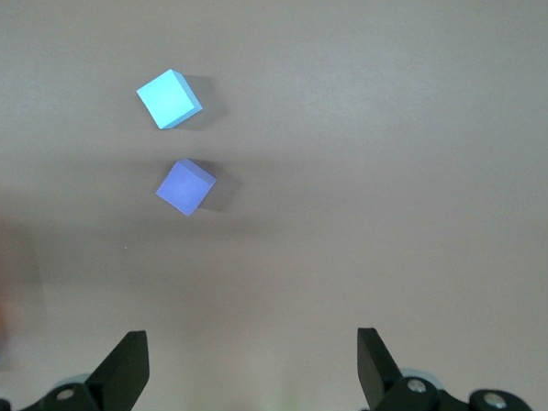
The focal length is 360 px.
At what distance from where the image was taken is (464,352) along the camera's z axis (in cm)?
64.3

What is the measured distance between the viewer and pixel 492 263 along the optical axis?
1.971ft

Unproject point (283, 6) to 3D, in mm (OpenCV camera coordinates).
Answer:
(14, -291, 518)

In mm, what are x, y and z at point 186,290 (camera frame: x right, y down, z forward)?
(-154, 150, 628)

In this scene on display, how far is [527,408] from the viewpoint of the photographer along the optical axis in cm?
9.1

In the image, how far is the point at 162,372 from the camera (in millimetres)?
668

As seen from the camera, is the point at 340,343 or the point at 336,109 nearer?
the point at 336,109

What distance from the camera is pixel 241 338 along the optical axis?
0.648 metres

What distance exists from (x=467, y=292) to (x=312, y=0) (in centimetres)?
54.2

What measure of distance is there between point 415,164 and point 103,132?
0.502 meters

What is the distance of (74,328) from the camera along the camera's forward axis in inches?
25.68

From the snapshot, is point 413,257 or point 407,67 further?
point 413,257

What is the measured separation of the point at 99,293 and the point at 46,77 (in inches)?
14.51

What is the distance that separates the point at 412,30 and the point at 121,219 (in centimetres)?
54.8

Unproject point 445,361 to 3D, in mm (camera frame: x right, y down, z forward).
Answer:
(317, 287, 647)

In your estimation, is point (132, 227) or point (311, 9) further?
point (132, 227)

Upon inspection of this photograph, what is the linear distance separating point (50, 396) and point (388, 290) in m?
0.588

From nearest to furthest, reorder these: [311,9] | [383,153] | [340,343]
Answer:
[311,9], [383,153], [340,343]

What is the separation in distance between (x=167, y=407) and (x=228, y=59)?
2.131 ft

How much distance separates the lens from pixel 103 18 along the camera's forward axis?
1.733 feet

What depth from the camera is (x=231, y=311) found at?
635 millimetres

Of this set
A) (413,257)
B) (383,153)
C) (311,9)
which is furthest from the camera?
(413,257)

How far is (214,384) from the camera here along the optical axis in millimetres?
672
